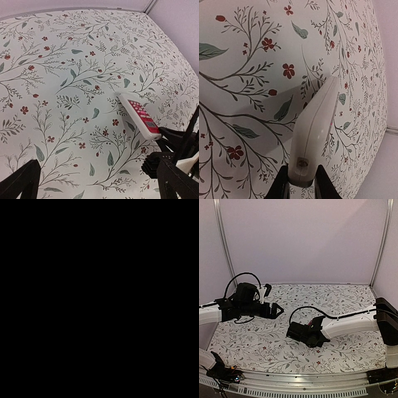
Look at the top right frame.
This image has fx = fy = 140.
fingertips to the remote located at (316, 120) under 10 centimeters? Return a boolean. true
